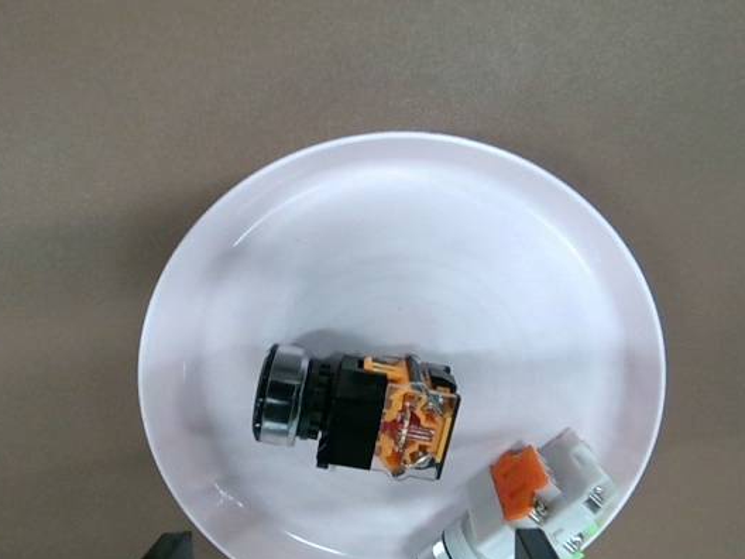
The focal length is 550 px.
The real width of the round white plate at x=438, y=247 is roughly 7 inches.
